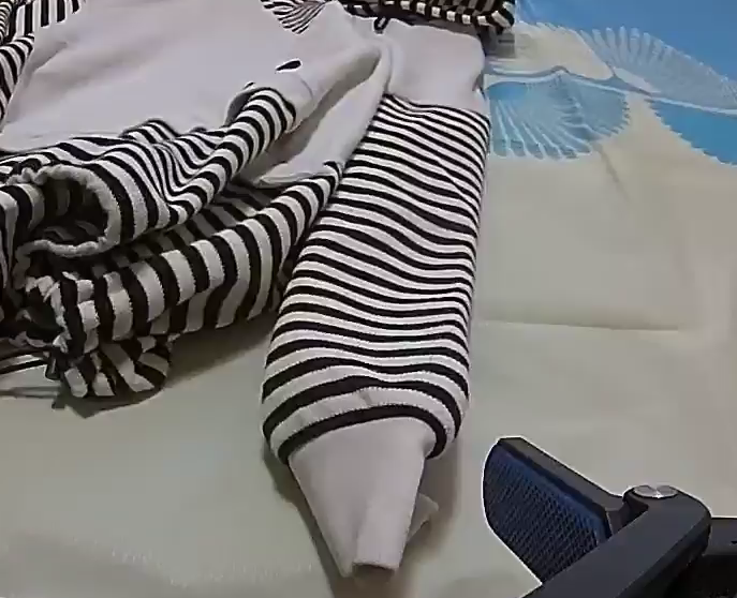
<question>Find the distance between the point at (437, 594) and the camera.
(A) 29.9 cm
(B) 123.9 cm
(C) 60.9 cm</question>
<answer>A</answer>
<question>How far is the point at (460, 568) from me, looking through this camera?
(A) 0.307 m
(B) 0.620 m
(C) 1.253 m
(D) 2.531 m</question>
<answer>A</answer>
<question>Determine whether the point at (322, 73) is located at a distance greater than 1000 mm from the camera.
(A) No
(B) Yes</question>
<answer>A</answer>
